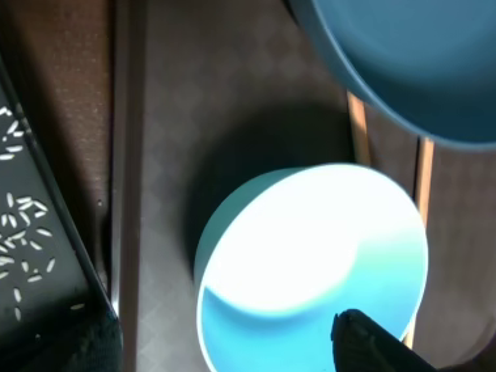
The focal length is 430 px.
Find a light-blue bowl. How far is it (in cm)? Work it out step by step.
Position in the image: (313, 245)
Endpoints: (199, 290), (424, 284)
Span in pixels = sqrt((424 - 199)^2 + (290 - 284)^2) = 225 px
Real span ≈ 11.4 cm
Depth = focal length * real span / span in pixels = 430 * 11.4 / 225 = 21.8 cm
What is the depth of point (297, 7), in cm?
19.3
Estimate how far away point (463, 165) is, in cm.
26.8
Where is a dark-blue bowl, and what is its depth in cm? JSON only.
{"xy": [449, 36], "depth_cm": 22.5}
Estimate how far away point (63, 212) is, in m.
0.191
